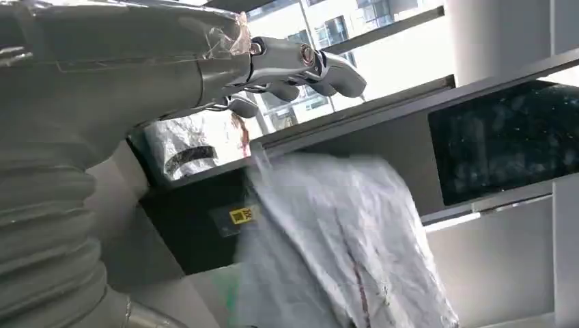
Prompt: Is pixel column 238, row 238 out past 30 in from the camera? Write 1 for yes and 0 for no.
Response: 0

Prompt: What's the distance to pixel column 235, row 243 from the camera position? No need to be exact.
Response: 19 in

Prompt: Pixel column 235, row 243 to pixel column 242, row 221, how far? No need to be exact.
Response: 2 in

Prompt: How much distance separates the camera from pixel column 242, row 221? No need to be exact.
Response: 18 in

